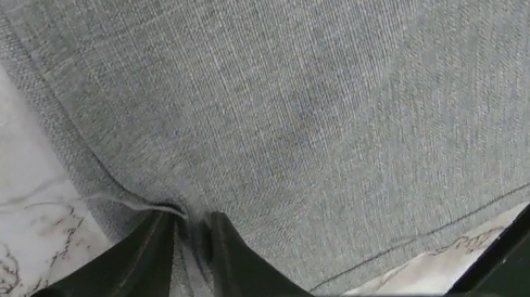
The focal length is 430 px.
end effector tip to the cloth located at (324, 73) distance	6.8 cm
